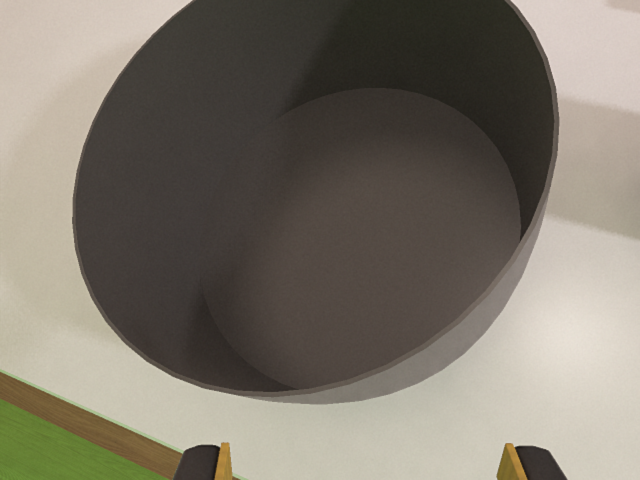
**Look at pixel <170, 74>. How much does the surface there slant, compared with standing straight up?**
1°

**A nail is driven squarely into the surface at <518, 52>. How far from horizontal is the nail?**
1°

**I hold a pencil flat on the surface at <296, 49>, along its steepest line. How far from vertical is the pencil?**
5°

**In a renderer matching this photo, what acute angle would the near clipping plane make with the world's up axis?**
62°

